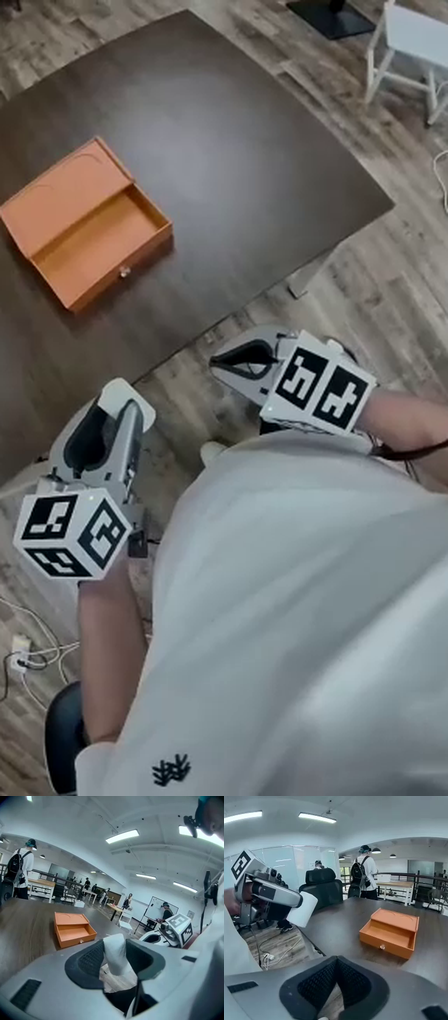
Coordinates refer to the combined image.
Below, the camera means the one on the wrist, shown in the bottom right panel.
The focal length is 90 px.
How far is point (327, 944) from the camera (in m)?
0.455
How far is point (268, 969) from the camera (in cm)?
111.3
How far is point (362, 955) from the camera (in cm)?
36.4
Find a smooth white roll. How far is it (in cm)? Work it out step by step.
Position in the image: (302, 910)
Edges: (294, 925), (310, 894)
Size in pixels = √((310 − 294)² + (925 − 894)²) = 35 px
True size ≈ 6.4 cm
Depth = focal length × true size / size in pixels = 90 × 6.4 / 35 = 16.5 cm
